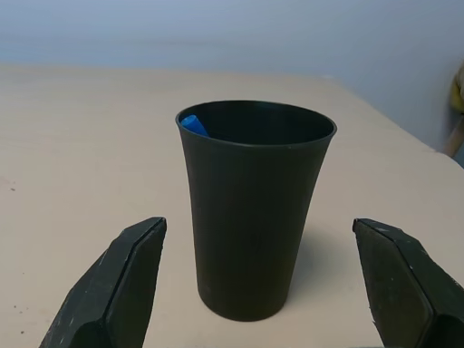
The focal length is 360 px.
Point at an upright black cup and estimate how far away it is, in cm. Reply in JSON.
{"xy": [247, 218], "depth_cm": 17.2}
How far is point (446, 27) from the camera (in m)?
1.264
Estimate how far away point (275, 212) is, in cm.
17.7
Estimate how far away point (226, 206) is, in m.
0.169
